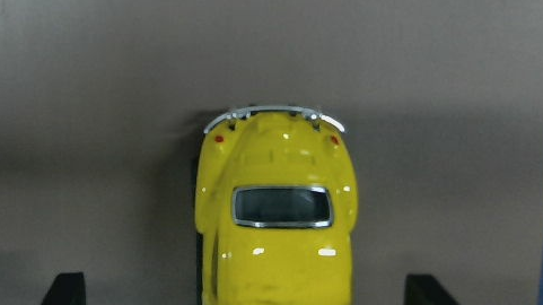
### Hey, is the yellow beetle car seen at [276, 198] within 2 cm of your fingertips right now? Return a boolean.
False

